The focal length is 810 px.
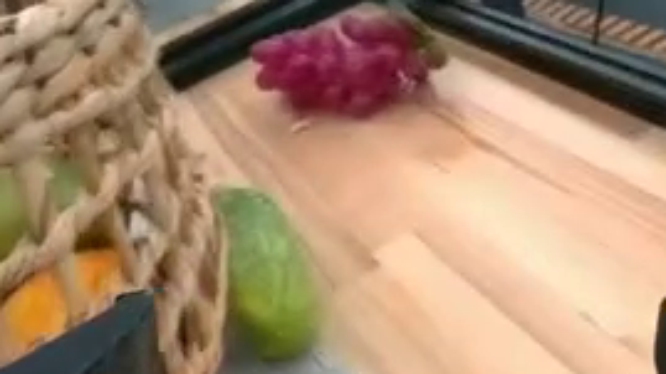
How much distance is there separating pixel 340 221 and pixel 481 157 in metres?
0.083

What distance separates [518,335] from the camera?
0.313m

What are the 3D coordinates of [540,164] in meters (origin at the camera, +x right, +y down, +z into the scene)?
(0.106, -0.011, 0.406)

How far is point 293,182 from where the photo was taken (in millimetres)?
474

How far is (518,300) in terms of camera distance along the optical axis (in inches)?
12.99

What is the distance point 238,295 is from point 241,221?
1.89 inches

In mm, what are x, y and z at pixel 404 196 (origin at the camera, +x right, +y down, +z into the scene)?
(38, 5, 422)

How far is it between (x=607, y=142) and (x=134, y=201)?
0.258 m

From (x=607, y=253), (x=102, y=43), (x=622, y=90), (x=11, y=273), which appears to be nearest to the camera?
(x=11, y=273)

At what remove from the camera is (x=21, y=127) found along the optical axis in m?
0.203

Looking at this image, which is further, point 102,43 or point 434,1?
point 434,1

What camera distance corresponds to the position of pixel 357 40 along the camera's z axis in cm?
51.8

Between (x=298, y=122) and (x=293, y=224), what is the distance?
120 millimetres

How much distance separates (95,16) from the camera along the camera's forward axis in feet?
0.762

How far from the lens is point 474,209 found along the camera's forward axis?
0.393 m

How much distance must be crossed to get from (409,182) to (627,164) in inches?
4.43

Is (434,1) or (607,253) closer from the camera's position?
(607,253)

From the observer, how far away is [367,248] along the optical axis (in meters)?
0.395

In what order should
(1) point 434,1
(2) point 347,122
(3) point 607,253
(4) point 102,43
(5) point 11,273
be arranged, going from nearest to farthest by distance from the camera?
(5) point 11,273 < (4) point 102,43 < (3) point 607,253 < (2) point 347,122 < (1) point 434,1

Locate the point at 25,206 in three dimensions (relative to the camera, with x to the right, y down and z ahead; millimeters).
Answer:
(-78, 5, 204)

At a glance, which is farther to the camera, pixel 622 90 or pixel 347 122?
pixel 347 122

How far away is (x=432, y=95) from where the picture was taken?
1.673 feet

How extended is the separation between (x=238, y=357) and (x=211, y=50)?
38.7cm
